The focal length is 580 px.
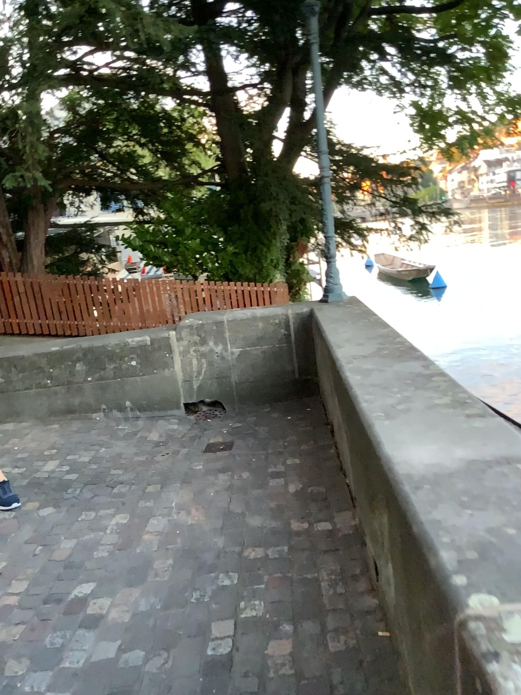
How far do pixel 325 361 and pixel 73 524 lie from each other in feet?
5.76

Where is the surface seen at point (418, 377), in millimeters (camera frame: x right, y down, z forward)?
(677, 160, 2465)

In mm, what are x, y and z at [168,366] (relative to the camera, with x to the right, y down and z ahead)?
(-781, 228, 4957)

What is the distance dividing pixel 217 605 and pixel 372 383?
1092mm

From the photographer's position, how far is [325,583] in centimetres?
230

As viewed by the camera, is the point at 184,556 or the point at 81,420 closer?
the point at 184,556

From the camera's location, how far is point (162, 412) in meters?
4.96

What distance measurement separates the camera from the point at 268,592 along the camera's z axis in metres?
2.29

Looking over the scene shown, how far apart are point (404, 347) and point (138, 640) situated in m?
1.85

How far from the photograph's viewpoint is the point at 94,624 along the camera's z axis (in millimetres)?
2215

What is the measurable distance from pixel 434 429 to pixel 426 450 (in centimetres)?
19

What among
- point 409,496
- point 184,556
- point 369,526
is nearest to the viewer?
point 409,496

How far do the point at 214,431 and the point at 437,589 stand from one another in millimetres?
3304

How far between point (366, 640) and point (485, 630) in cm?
110

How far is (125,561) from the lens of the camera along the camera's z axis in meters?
2.64

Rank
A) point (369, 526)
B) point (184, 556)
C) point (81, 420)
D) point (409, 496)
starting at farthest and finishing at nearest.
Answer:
point (81, 420) > point (184, 556) > point (369, 526) > point (409, 496)

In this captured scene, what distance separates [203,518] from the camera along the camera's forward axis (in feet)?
9.82

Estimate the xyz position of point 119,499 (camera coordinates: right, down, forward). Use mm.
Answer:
(-804, 918, 3322)

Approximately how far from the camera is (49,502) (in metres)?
3.35

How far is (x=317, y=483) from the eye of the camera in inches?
129

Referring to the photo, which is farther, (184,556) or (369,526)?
(184,556)

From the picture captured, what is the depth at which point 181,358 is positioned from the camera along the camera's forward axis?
16.2ft
